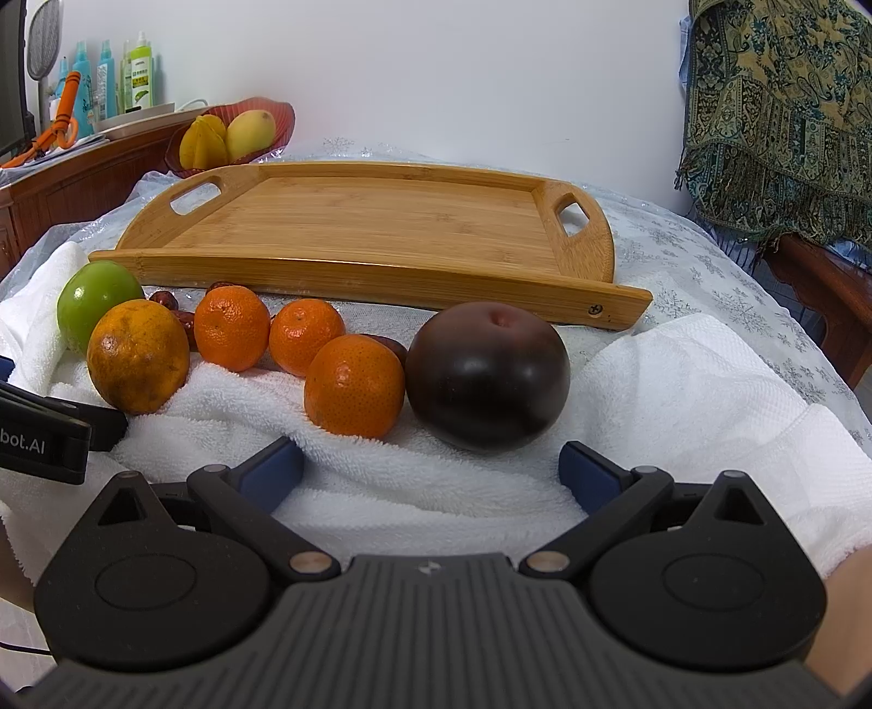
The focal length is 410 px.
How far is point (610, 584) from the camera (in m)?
0.049
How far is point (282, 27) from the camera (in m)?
0.575
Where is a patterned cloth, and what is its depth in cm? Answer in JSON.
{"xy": [746, 180], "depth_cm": 49.1}
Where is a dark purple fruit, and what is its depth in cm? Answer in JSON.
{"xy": [485, 367], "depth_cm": 13.4}
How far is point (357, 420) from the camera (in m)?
0.137
